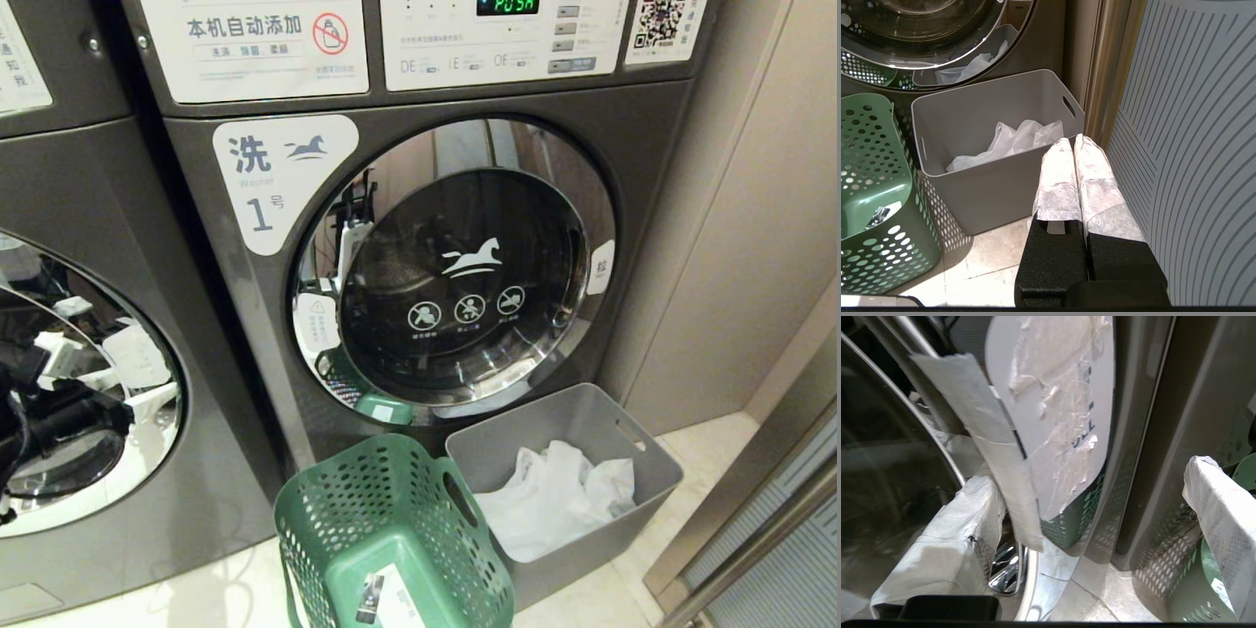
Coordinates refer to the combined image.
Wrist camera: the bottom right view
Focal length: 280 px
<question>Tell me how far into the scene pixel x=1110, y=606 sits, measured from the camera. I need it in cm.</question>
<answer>55.2 cm.</answer>
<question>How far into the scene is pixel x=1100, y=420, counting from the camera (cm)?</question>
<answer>11.4 cm.</answer>
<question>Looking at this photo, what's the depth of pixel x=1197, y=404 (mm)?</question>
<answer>208 mm.</answer>
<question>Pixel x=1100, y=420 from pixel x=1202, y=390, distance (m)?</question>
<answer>0.130 m.</answer>
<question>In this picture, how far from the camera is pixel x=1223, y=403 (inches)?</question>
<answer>8.5 in.</answer>
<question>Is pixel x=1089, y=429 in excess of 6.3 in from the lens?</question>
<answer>No.</answer>
